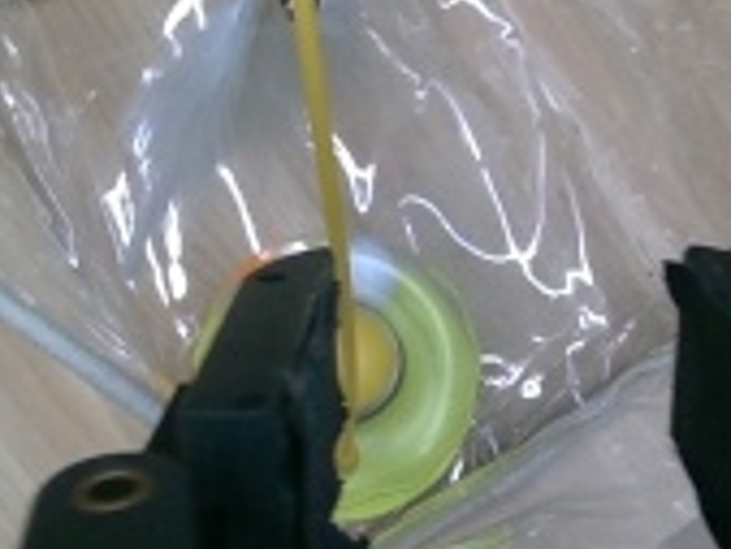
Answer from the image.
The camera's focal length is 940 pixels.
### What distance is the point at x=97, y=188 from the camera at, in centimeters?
33.3 cm.

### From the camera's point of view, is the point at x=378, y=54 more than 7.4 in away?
Yes.

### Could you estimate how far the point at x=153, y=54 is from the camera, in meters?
0.347 m.

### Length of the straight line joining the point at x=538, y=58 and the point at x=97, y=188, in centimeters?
17.5 cm.

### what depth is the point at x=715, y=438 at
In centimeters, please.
9.0 cm.

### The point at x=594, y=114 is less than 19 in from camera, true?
Yes.

